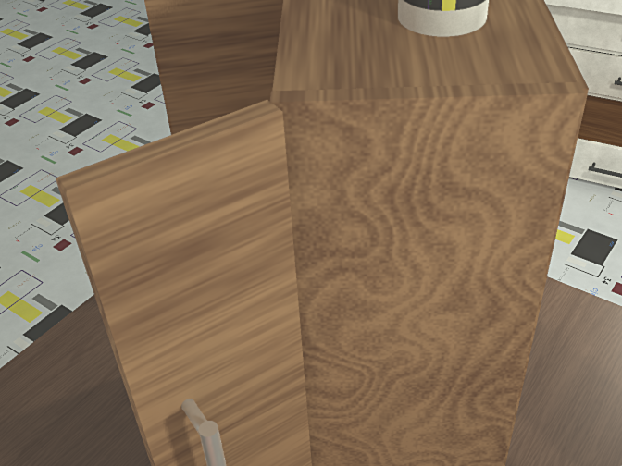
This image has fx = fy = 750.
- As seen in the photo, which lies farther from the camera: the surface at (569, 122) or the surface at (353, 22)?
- I think the surface at (353, 22).
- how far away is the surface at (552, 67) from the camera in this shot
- Roughly 387 mm.
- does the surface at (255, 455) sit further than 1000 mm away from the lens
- no
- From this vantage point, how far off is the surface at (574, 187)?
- Somewhere near 2172 mm.
